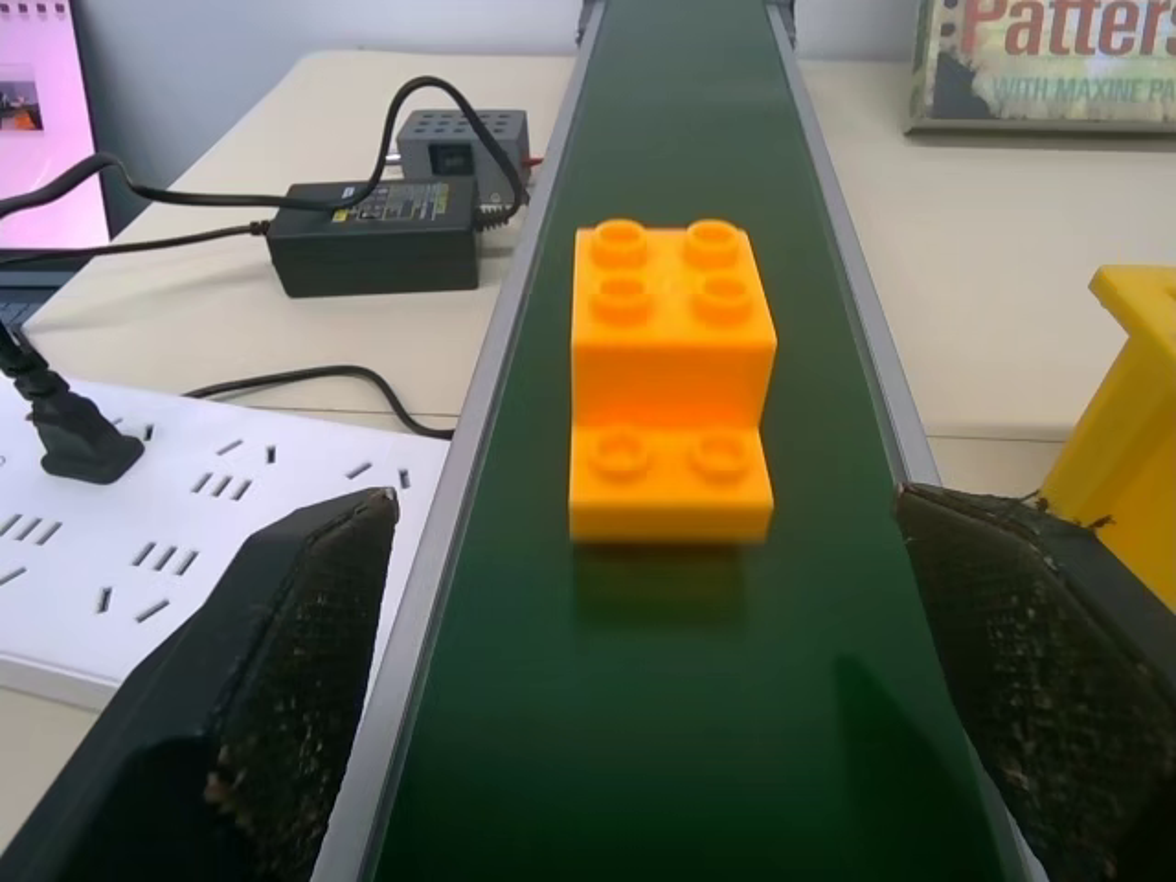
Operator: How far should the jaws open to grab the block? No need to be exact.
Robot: 3 cm
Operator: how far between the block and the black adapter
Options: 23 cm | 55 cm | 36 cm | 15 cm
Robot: 23 cm
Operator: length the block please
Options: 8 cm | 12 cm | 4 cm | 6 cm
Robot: 6 cm
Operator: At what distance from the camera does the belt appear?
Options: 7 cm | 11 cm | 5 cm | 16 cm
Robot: 11 cm
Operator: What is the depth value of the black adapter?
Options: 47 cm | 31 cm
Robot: 31 cm
